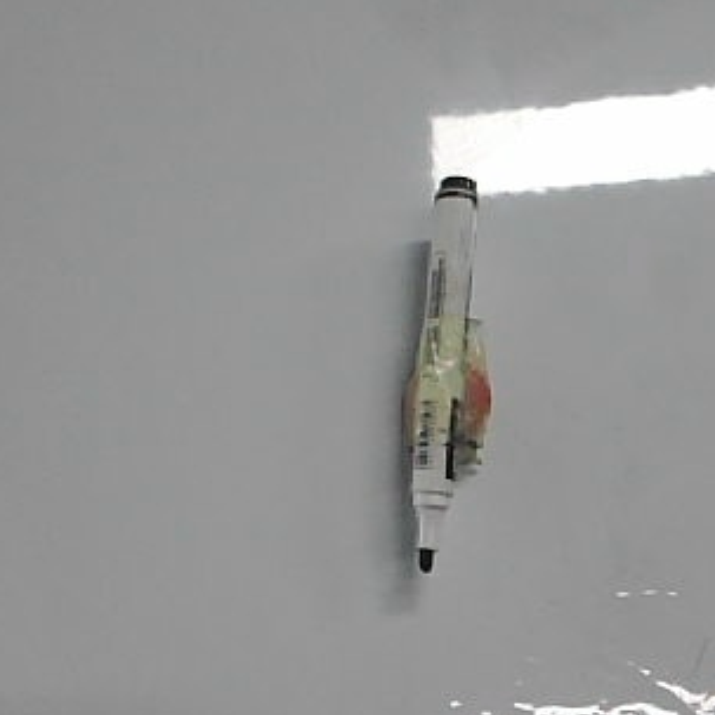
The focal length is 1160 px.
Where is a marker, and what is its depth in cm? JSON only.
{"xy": [449, 385], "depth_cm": 38.8}
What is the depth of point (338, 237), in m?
0.427
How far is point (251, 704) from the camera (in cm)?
38.8
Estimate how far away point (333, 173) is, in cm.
43.2
